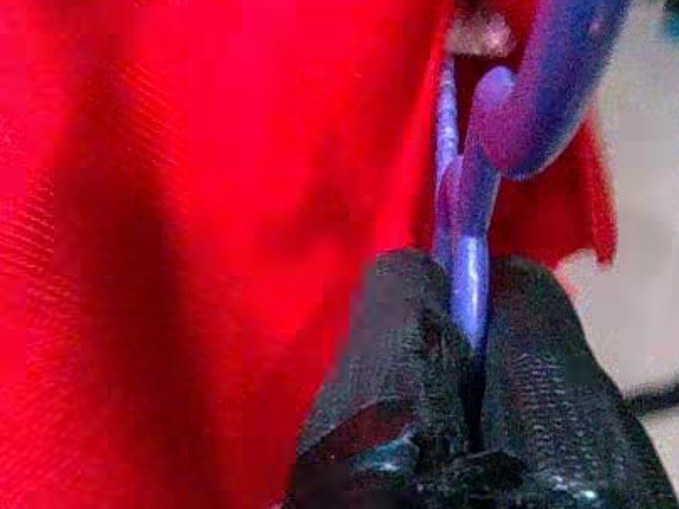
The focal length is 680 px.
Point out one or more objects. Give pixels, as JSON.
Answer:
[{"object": "purple hanger", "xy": [538, 98]}]

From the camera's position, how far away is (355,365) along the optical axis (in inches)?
2.71

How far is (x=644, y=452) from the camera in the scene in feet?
0.195

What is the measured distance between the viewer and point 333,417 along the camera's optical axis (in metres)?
0.065

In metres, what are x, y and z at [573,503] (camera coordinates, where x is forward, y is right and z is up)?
(0.054, 0.019, -0.020)

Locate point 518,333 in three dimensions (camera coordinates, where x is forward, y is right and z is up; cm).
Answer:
(7.2, 1.9, -0.9)

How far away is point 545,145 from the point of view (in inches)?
2.31

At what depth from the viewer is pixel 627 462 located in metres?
0.057

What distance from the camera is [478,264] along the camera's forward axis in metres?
0.080

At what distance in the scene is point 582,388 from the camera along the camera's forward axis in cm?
6.3

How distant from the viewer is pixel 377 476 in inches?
2.25

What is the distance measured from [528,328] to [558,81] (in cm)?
2.9
